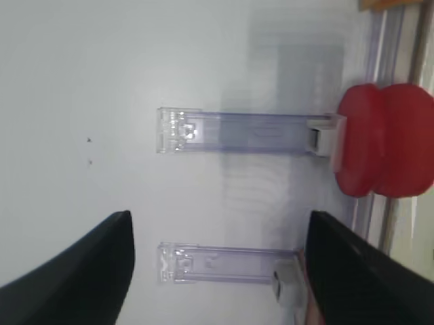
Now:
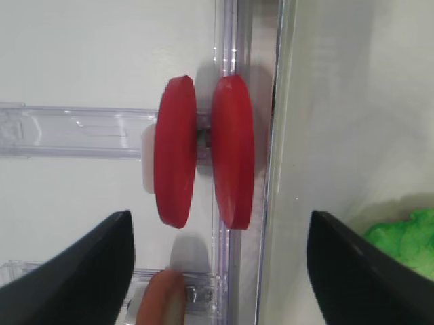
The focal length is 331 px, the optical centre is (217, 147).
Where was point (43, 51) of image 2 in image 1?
[225, 68]
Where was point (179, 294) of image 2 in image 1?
hidden
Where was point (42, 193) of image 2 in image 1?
[203, 185]
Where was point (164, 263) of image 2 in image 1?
[299, 246]
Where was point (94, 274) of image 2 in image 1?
on the gripper
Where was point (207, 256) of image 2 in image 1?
hidden
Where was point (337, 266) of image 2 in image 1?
on the gripper
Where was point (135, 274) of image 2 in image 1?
[273, 257]
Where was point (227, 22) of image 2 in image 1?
[376, 45]
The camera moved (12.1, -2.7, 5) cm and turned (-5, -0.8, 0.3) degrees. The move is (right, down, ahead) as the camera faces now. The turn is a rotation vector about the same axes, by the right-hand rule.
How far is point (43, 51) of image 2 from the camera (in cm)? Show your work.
Match in image 1: (225, 68)
Lens distortion: small
With the camera's turn undone = (225, 68) rotated by (5, 0.8, -0.3) degrees = (229, 37)
Shift in x = 229 − 43 = 186 px
Pixels from centre = 229 − 217 = 12 px
Depth = (focal length × move right − pixels from centre × move ahead) ÷ shift = (331 × 12.1 − 12 × 5) ÷ 186 = (4005.1 − 60) ÷ 186 = 3945.1 ÷ 186 = 21.2 cm
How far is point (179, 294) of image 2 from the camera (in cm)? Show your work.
Match in image 1: hidden, so can't triangulate
Depth by eye ≈ 22.9 cm
